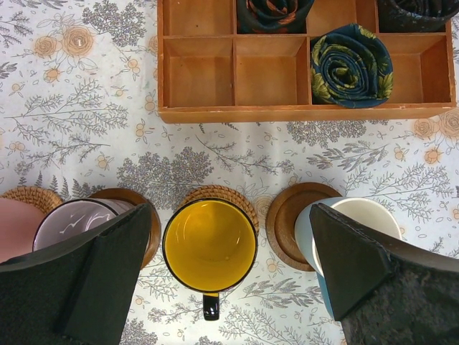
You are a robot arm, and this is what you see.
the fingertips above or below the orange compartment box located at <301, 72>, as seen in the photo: below
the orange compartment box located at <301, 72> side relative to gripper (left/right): right
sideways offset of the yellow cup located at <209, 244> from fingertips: 3 cm left
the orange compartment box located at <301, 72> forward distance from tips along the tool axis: 23 cm
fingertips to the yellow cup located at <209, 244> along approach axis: 7 cm
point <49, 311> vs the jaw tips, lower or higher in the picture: lower
